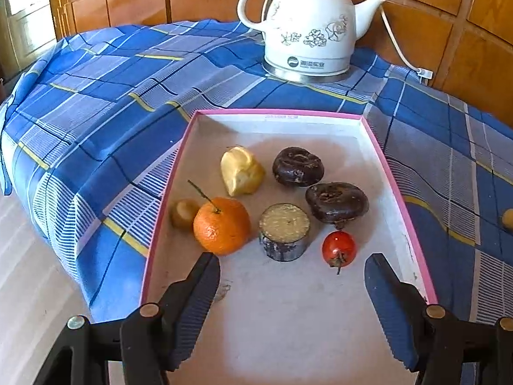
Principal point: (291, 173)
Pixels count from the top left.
Q1. Compute the position of the white ceramic kettle relative to the camera in mm. Axis convention: x right, y down, z forward.
A1. (29, -225, 335)

